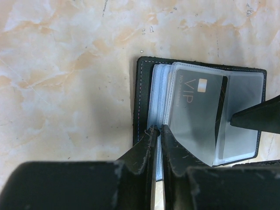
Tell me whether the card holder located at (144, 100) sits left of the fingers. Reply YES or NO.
YES
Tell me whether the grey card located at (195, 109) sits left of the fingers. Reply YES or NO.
NO
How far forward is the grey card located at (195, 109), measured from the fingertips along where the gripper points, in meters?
Approximately 0.024 meters
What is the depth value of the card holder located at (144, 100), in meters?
Approximately 0.147 meters
